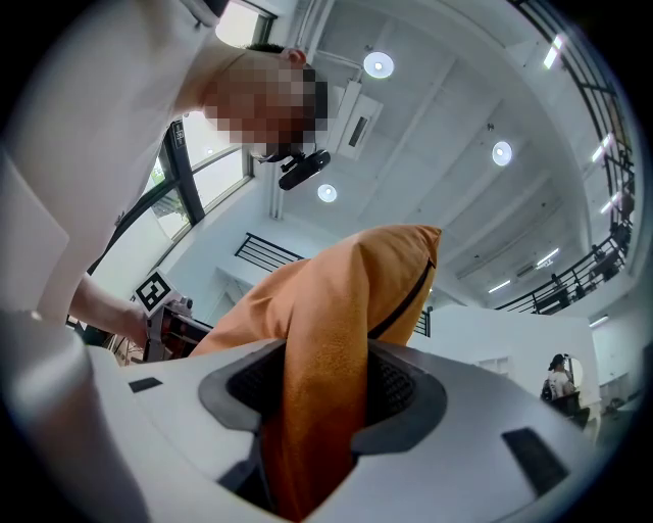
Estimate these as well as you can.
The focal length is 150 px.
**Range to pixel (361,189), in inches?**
180.6

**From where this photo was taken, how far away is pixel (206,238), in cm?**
254.7

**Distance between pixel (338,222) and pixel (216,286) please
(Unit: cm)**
440.1

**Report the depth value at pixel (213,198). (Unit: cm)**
279.9

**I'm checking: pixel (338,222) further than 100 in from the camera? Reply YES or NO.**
YES

